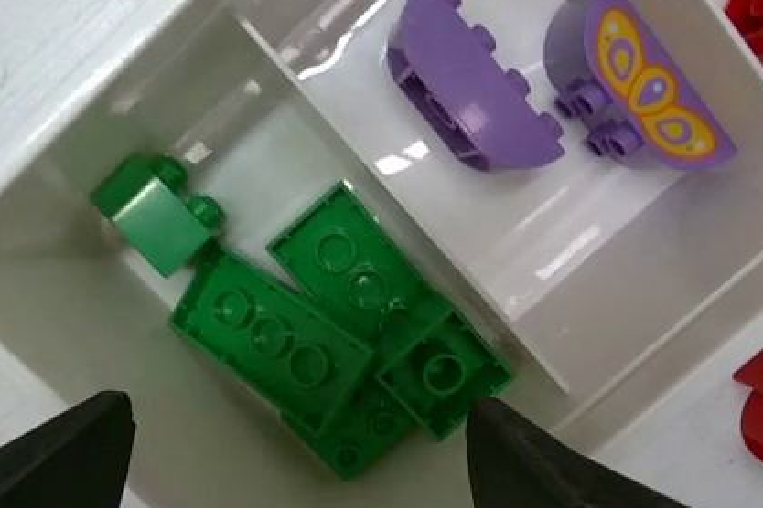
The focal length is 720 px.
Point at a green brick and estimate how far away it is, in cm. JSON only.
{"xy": [337, 251], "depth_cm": 23.0}
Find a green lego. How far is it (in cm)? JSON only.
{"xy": [171, 231], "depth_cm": 21.0}
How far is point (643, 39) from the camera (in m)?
0.199
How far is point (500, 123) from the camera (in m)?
0.202
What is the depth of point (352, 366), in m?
0.218
